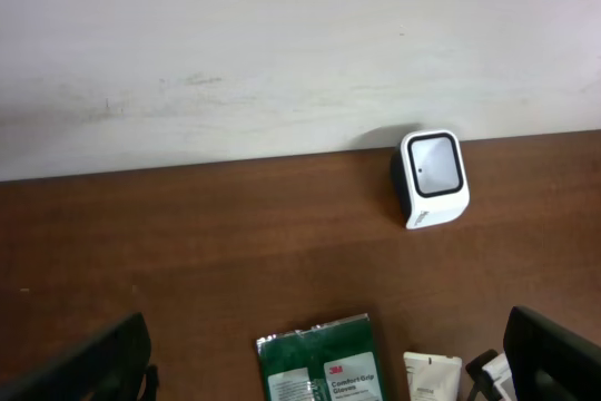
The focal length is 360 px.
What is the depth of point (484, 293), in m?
0.515
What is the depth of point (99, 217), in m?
0.488
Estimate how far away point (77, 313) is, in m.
0.439
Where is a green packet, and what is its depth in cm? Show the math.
Location: (319, 362)
Edges: (264, 381), (376, 356)
Size in the image = √((376 - 264)² + (381 - 356)²) = 115 px
True size ≈ 13.8 cm
Depth = focal length · true size / size in the image = 360 · 13.8 / 115 = 43.2 cm
